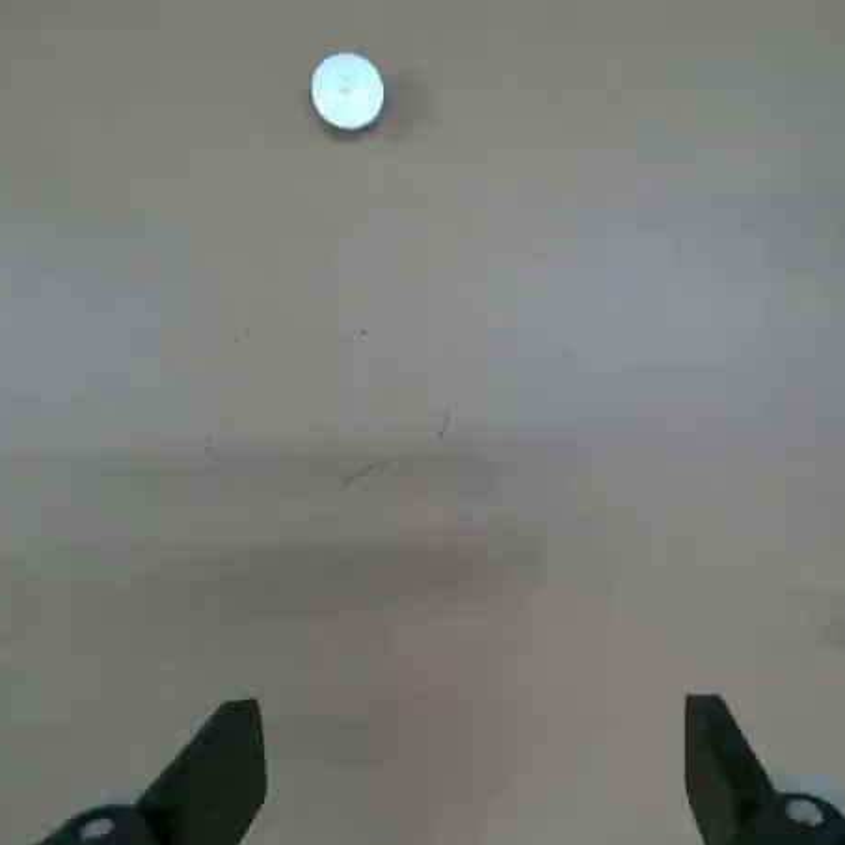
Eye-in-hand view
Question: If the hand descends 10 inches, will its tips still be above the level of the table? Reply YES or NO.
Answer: YES

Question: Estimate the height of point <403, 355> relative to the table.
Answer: Its height is 0.0 inches.

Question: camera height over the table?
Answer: It's 23.0 inches up.

